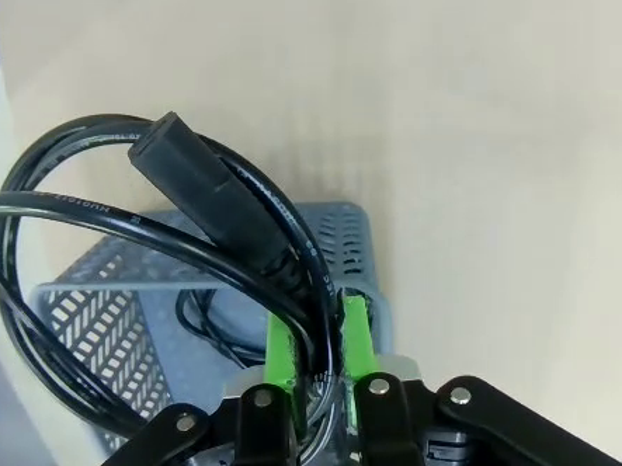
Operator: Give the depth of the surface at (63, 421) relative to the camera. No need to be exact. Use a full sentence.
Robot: The image puts the surface at (63, 421) at a depth of 193 cm.
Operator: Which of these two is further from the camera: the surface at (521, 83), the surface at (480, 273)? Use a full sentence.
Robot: Comparing how far the surface at (521, 83) and the surface at (480, 273) are from the camera, the farther is the surface at (480, 273).
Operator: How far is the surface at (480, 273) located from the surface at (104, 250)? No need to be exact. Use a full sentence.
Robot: Taking depth into account, the surface at (480, 273) and the surface at (104, 250) are 28 cm apart.
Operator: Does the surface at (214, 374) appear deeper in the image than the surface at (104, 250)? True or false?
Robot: true
